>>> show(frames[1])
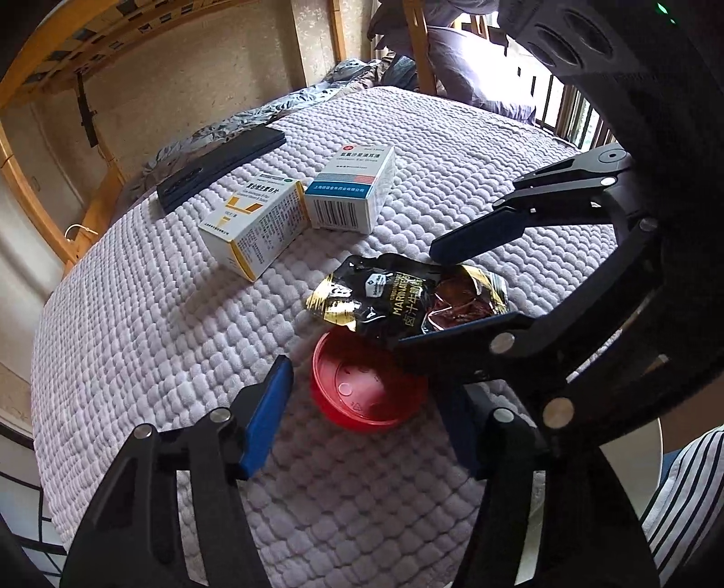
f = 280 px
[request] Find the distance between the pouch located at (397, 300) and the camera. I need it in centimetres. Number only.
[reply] 12.5
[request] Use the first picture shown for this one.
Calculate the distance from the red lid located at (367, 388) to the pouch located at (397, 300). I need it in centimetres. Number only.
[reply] 4.2
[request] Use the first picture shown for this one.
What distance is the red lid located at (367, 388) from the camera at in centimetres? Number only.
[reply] 10.8
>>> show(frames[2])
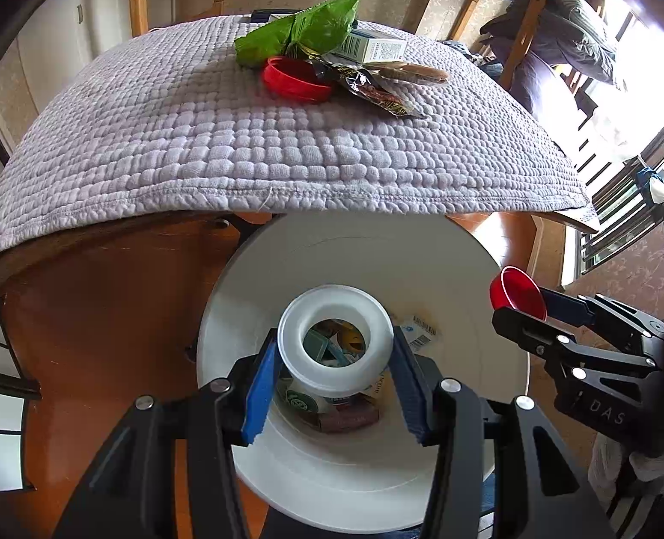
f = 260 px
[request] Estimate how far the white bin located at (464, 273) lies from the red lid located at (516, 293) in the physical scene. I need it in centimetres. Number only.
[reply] 10.2
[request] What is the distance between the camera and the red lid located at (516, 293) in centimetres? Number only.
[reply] 14.9
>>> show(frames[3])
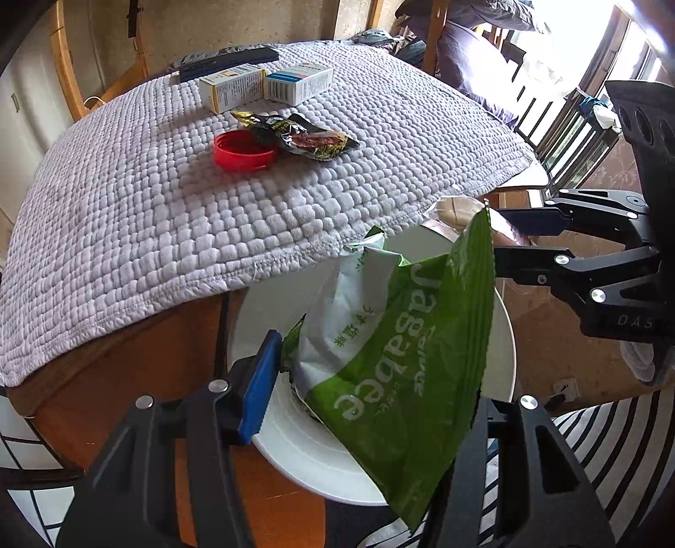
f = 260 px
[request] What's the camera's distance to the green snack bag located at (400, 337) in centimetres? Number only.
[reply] 9.0
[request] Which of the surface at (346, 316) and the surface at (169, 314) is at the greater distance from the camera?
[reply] surface at (169, 314)
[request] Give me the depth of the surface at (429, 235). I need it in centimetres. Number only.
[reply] 27.0
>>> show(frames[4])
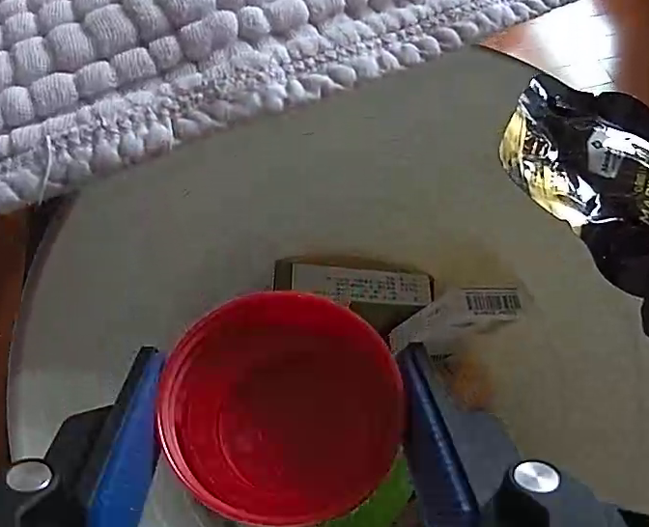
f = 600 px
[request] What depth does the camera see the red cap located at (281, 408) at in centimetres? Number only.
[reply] 11.8
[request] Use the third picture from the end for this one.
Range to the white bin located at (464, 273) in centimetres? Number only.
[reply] 25.0
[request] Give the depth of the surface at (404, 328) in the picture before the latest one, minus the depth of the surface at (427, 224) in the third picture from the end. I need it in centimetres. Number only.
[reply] -15.0
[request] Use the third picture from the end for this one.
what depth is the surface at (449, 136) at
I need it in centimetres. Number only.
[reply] 15.7
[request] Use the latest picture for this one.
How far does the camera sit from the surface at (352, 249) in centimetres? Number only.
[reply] 36.6
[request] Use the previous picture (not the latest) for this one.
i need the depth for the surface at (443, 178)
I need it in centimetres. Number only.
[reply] 19.1
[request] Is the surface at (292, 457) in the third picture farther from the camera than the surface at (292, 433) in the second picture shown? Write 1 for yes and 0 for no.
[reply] 0
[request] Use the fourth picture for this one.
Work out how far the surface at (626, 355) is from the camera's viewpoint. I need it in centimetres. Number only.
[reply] 26.9
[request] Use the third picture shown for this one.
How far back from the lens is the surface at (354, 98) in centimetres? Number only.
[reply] 24.2
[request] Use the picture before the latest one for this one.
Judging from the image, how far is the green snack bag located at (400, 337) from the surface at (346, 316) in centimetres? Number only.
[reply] 2.3
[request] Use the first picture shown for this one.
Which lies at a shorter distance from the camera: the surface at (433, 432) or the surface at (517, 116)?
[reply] surface at (433, 432)
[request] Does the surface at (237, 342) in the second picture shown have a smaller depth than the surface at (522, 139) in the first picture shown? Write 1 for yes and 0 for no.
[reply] 1
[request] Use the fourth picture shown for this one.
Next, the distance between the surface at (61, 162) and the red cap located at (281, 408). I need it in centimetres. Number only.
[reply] 6.5
